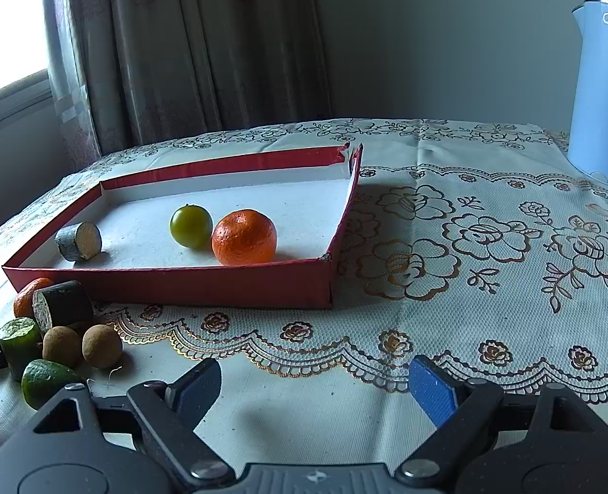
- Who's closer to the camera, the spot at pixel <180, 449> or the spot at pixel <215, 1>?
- The spot at pixel <180, 449>
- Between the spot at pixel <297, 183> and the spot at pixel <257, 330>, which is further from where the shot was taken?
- The spot at pixel <297, 183>
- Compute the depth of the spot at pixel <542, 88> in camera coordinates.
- 78.2 cm
